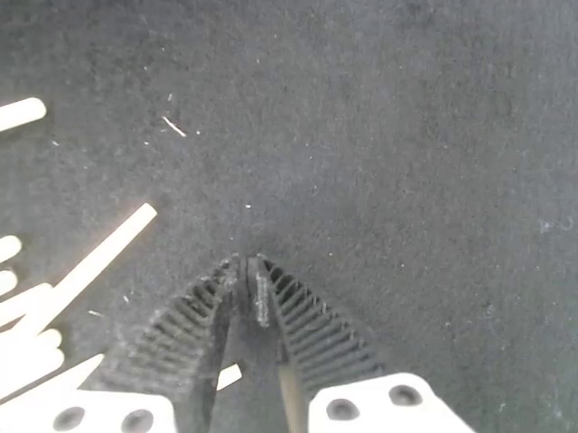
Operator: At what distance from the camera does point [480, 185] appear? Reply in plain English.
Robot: 14.7 cm.
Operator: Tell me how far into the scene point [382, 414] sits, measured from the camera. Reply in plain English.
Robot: Roughly 7.6 cm from the viewpoint.
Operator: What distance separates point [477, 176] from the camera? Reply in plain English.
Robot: 14.6 cm, roughly.
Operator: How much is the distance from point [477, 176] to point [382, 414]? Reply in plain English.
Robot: Best guess: 10.0 cm.
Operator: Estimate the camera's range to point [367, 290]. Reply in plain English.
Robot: It's 14.1 cm away.
